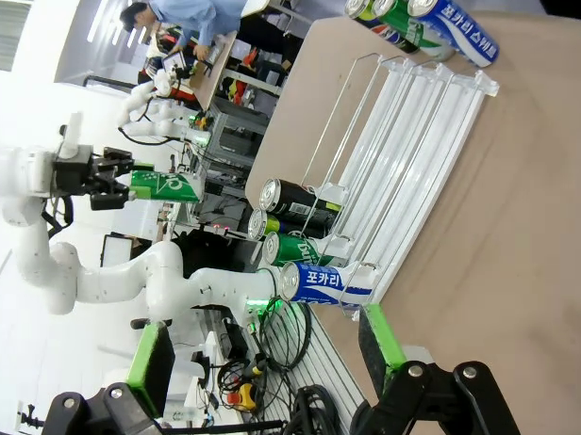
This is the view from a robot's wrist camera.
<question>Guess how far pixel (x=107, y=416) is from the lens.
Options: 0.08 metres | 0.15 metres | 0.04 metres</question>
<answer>0.08 metres</answer>
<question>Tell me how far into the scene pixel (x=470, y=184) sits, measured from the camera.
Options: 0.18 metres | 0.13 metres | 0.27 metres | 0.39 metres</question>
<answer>0.39 metres</answer>
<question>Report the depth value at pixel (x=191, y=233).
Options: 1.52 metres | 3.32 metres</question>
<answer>3.32 metres</answer>
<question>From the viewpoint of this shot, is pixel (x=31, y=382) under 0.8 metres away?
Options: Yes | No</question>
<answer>No</answer>
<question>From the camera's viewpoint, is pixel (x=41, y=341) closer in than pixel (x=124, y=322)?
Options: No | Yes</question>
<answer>Yes</answer>
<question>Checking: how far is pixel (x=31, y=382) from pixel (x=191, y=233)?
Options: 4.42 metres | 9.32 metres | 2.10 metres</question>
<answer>2.10 metres</answer>
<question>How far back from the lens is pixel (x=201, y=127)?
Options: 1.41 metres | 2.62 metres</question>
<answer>2.62 metres</answer>
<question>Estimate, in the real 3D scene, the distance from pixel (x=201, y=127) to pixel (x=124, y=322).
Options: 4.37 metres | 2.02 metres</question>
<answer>2.02 metres</answer>
